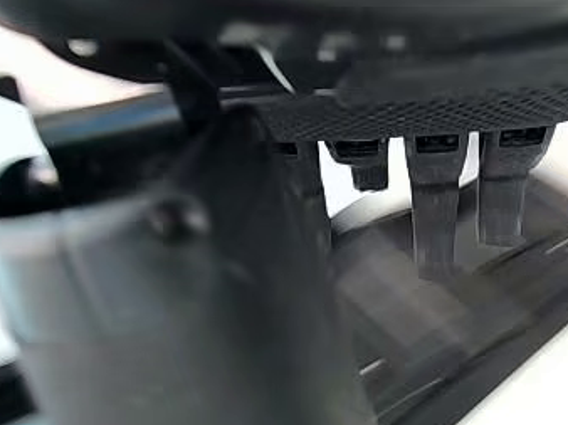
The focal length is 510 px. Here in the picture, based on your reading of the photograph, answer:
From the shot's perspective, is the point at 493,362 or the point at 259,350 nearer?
the point at 259,350

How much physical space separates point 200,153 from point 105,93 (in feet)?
0.04

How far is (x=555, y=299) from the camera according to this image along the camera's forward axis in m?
0.39

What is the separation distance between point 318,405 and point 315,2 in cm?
4.5

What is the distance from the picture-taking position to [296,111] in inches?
2.68

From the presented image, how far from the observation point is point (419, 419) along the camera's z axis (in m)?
0.28

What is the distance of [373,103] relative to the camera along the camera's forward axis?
63 millimetres

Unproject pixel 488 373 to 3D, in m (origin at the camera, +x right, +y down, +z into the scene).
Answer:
(0.136, 0.108, 0.312)

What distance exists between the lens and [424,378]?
30.5 centimetres

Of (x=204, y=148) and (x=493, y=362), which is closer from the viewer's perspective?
(x=204, y=148)

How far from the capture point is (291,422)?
5.9 cm

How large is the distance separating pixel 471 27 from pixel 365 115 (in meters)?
0.02

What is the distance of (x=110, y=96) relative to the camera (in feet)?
0.19

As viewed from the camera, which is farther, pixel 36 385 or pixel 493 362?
pixel 493 362

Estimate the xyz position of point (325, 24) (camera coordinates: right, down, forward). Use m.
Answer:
(0.004, -0.018, 0.051)

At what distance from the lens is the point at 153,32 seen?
54mm

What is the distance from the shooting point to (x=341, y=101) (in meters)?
0.06

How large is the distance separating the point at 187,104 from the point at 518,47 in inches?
1.37

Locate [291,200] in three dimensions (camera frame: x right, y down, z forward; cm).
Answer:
(0.1, -0.1, 6.6)
